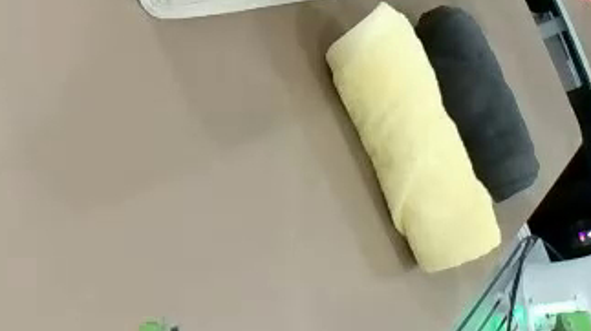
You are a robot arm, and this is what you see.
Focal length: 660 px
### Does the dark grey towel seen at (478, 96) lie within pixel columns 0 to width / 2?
No

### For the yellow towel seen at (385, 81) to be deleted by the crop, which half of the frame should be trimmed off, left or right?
Right

